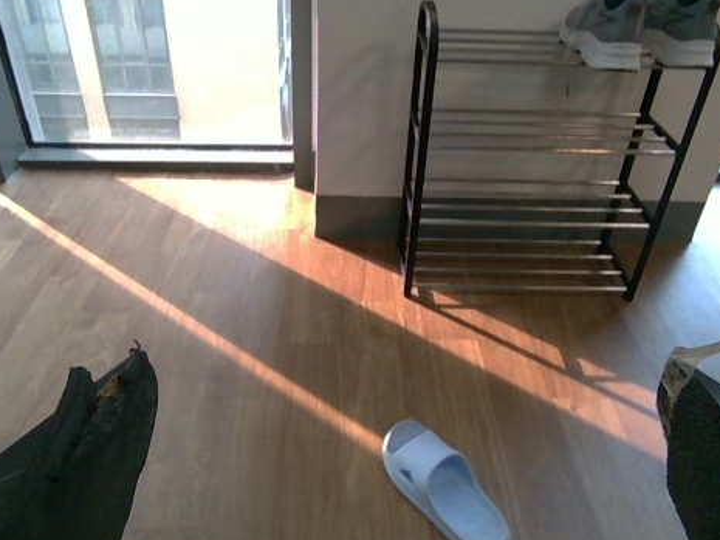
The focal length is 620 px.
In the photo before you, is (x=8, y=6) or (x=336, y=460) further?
(x=8, y=6)

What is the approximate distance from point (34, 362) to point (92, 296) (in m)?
0.186

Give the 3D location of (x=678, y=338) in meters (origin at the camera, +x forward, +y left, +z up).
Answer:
(1.107, -0.565, -0.120)

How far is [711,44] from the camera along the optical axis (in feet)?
2.900

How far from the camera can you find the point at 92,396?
3.34 inches

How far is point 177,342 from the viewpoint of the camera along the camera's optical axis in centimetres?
107.9

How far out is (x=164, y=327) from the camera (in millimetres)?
1114

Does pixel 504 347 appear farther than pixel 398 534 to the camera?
Yes

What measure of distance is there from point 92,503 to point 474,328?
1065 millimetres

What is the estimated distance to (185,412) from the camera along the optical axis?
37.55 inches

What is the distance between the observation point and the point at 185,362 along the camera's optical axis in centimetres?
104.0

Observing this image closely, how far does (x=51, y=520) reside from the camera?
0.071 meters

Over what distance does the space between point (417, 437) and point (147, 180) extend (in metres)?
1.059

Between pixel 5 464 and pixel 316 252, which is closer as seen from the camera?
pixel 5 464

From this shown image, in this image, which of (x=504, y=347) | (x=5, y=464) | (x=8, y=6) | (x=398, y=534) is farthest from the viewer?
(x=8, y=6)

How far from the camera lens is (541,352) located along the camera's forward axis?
107.0cm

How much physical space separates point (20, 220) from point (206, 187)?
43.7cm

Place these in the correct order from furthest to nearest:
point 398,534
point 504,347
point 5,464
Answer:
point 504,347 > point 398,534 > point 5,464

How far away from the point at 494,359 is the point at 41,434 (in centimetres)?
102.2

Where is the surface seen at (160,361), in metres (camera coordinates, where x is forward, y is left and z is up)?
(1.043, 0.338, -0.154)

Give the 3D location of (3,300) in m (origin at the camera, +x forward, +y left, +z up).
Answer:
(1.174, 0.688, -0.060)

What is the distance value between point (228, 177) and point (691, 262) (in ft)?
3.615

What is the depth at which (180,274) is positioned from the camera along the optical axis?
124.4 cm
